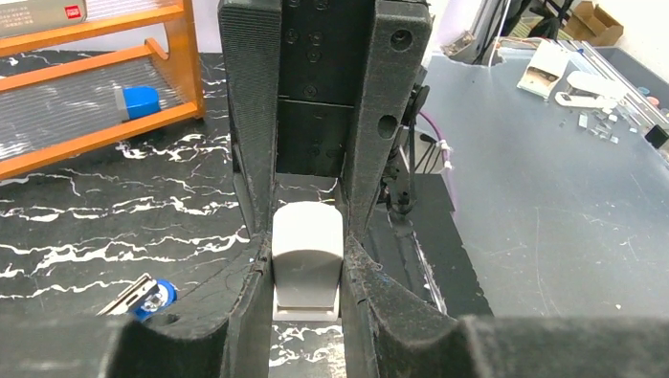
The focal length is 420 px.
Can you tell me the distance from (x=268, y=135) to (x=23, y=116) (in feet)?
1.75

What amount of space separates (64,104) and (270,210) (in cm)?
52.7

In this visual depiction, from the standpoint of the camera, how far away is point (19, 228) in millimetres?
418

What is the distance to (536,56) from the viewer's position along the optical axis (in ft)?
2.48

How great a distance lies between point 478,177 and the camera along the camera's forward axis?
56.7cm

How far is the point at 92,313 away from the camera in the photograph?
36.9 centimetres

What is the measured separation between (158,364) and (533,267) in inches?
19.79

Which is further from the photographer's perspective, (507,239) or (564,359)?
(507,239)

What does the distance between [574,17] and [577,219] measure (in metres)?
2.34

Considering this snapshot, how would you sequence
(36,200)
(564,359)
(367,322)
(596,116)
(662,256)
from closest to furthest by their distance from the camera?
1. (564,359)
2. (367,322)
3. (36,200)
4. (662,256)
5. (596,116)

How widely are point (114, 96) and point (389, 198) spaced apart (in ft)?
1.34

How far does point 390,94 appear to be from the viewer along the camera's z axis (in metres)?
0.16

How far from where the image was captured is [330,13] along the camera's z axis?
155mm

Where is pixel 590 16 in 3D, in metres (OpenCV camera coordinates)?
(1.384, -0.931, 2.292)

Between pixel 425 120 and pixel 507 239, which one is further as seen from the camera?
pixel 425 120

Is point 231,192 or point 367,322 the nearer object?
point 367,322

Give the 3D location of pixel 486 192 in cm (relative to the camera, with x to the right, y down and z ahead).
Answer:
(19.8, 0.5, 54.9)

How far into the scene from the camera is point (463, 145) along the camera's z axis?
1.997 ft

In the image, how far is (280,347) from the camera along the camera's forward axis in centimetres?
37.4

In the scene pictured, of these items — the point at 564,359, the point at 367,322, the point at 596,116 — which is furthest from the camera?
the point at 596,116

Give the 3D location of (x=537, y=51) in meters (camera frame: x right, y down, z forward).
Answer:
(0.370, -0.252, 0.772)

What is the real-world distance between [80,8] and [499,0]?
642 mm

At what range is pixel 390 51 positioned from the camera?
15.2 cm
